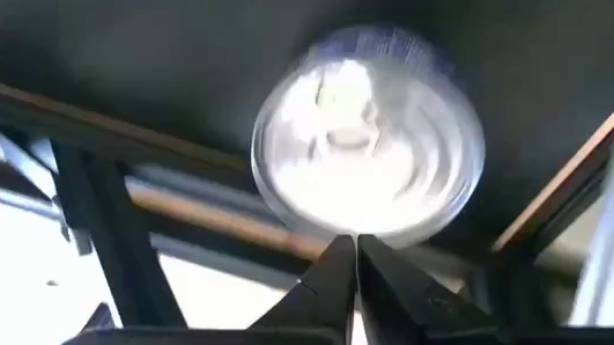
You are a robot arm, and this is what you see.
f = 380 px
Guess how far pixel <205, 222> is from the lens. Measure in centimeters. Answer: ~22.2 cm
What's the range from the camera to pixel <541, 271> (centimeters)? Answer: ~20.0 cm
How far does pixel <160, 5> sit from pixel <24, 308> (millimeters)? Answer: ~361 mm
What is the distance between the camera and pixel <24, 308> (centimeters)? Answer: ~37.1 cm
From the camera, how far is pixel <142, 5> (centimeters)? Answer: ~16.7 cm
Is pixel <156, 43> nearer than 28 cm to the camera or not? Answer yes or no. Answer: yes
